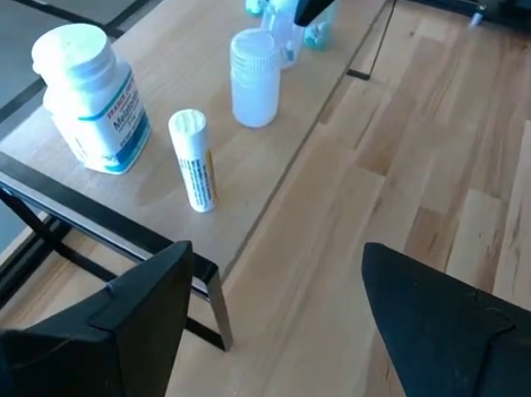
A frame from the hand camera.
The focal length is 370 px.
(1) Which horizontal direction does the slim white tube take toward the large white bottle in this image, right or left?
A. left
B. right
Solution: A
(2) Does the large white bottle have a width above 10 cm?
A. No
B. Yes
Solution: A
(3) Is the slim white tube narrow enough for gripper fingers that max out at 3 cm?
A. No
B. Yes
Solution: B
